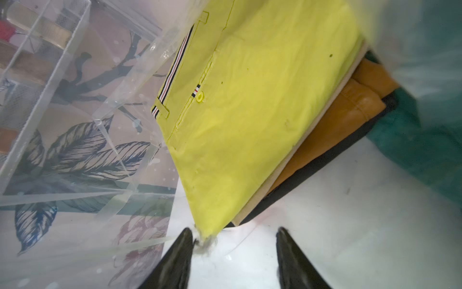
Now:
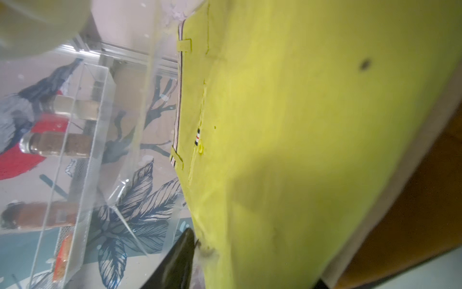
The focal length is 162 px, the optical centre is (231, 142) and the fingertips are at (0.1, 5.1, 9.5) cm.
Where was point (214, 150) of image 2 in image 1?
[217, 99]
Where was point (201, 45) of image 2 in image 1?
[218, 21]
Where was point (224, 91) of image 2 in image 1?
[238, 59]
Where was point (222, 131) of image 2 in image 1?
[230, 85]
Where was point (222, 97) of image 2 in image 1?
[235, 62]
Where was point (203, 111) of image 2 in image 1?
[208, 71]
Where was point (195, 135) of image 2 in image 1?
[193, 89]
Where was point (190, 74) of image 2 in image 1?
[199, 40]
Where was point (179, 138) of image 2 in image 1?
[170, 91]
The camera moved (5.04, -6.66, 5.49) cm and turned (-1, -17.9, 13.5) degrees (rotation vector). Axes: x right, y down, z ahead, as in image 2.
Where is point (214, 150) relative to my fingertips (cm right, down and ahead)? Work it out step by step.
Match in image 1: (217, 99)
Lens distortion: small
Corrected for the turn = (217, 99) rotated by (1, 17.9, -13.5) degrees = (258, 94)
Disparity in y = 94 - 150 = -56 px
Pixels from centre = 94 - 142 = -48 px
Depth = (focal length * move down - pixels from centre * move ahead) / disparity = (162 * (-6.66) - (-48) * 5.49) / (-56) = (-1078.92 - (-263.52)) / (-56) = -815.4 / (-56) = 14.6 cm
Right of the camera = (x - centre x) * depth / focal length = (214 - 231) * 14.6 / 162 = -1.5 cm
Down from the camera = (y - centre y) * depth / focal length = (150 - 142) * 14.6 / 162 = 0.7 cm
From the fingertips = (right, down, depth) - fingertips = (-1.5, 0.7, 14.6) - (0.1, 5.1, 9.5) = (-1.6, -4.4, 5.1) cm
Between the fingers? no
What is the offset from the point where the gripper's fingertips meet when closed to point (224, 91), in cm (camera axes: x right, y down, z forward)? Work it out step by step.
Match in image 1: (238, 59)
Lens distortion: small
Corrected for the turn = (238, 59) rotated by (1, 17.9, -13.5) degrees = (269, 46)
Disparity in x = 269 - 224 = 45 px
Pixels from centre = 269 - 231 = 38 px
Depth = (focal length * move right - pixels from centre * move ahead) / disparity = (162 * 5.04 - 38 * 5.49) / 45 = (816.48 - 208.62) / 45 = 607.86 / 45 = 13.5 cm
Right of the camera ~ -0.6 cm
Down from the camera ~ -4.0 cm
From the fingertips = (right, down, depth) - fingertips = (-0.6, -4.0, 13.5) - (0.1, 5.1, 9.5) = (-0.7, -9.1, 4.0) cm
Between the fingers? no
